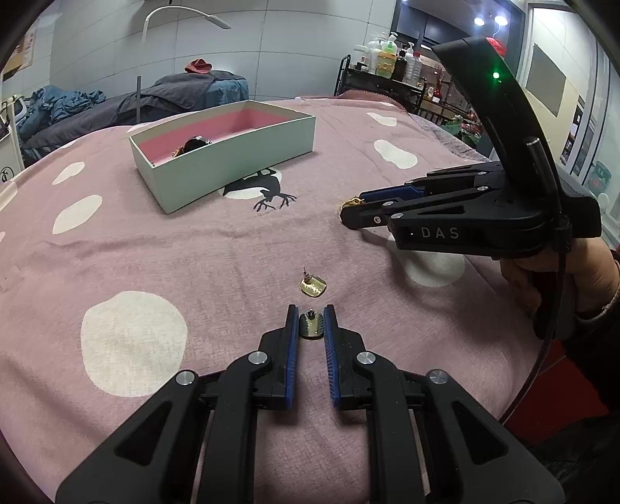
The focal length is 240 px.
Operator: Could you estimate how far the spot at pixel (145, 132) is from the camera?
(1) 5.4 inches
(2) 9.0 inches
Robot: (2) 9.0 inches
Operator: What is the distance between the camera and the spot at pixel (210, 163)?
(1) 15.3 inches
(2) 7.6 inches
Robot: (2) 7.6 inches
Operator: What depth would a depth sensor at the camera report for the spot at pixel (175, 212)?
(1) 7.3 inches
(2) 4.6 inches
Robot: (1) 7.3 inches
Operator: Of the spot at pixel (395, 93) and the spot at pixel (320, 139), is the latter farther from the camera?
(1) Yes
(2) No
Robot: (2) No
Operator: Is the spot at pixel (504, 206) farther from the camera than the spot at pixel (189, 143), or is it the other way around?
(1) the spot at pixel (189, 143)
(2) the spot at pixel (504, 206)
Robot: (1) the spot at pixel (189, 143)
Operator: What is the direct line distance between the spot at pixel (210, 163) and the spot at pixel (145, 132)?
(1) 3.2 inches
(2) 5.9 inches
Robot: (2) 5.9 inches
Operator: Measure how far the spot at pixel (175, 212) and the spot at pixel (504, 206) are from each other.
(1) 9.1 inches
(2) 5.3 inches
(3) 15.6 inches
Robot: (1) 9.1 inches
Operator: In three-dimensional space, how far apart are the spot at pixel (189, 143) and the spot at pixel (395, 93)?
(1) 36.3 inches
(2) 23.1 inches
Robot: (1) 36.3 inches
